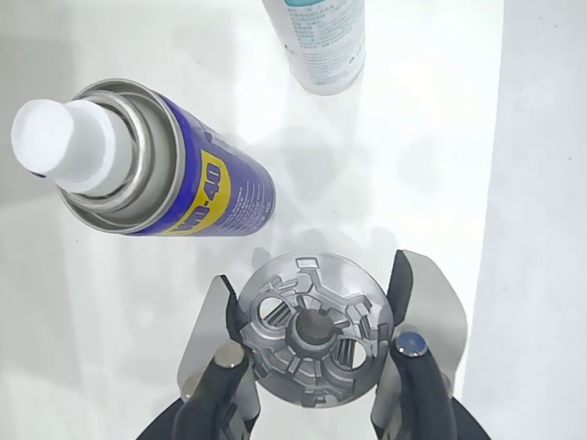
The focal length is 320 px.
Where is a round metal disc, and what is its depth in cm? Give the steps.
Location: (314, 339)
Opposite edges: (313, 254), (321, 406)
Size in the image = √((321 − 313)² + (406 − 254)²) = 152 px
Physical size ≈ 5.0 cm
Distance from the camera = focal length × physical size / size in the image = 320 × 5.0 / 152 = 10.5 cm
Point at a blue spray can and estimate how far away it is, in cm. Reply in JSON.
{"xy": [181, 179], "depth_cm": 9.1}
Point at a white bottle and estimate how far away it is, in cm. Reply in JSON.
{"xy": [319, 17], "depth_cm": 10.3}
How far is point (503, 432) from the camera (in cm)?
72.4
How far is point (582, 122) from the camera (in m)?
0.640
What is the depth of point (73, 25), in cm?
18.0
